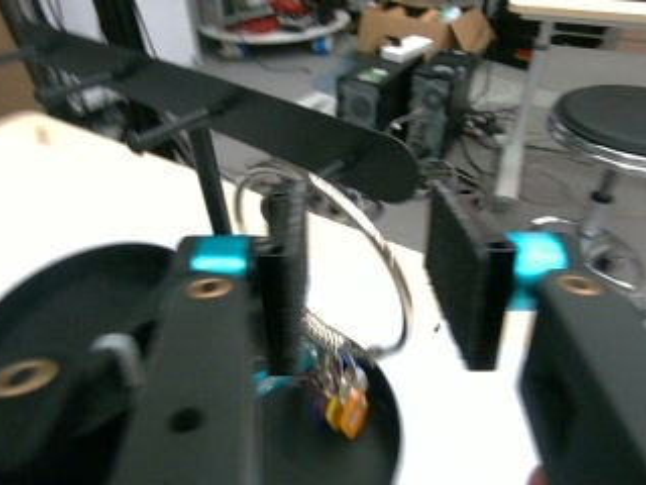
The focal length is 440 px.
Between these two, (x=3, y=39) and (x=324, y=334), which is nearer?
(x=324, y=334)

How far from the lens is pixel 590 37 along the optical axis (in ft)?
4.80

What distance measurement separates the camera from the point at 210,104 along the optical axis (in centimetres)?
18.1

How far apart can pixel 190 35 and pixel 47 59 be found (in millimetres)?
2152

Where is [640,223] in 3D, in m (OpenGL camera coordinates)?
(1.031, 0.062, -1.389)

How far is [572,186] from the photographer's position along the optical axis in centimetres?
155.2

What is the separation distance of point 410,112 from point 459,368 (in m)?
1.45

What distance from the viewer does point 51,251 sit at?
0.40 metres

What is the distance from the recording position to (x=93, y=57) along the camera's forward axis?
22.2cm

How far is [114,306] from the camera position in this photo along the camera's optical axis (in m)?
0.34

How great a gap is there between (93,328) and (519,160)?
1552 mm

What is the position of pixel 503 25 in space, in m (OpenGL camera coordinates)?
(1.017, 1.222, -2.430)

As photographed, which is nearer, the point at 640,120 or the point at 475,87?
the point at 640,120

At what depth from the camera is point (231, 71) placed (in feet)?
8.11

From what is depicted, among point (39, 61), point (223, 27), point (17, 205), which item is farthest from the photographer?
point (223, 27)

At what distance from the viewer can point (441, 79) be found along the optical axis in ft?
4.87

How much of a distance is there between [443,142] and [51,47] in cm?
153.0
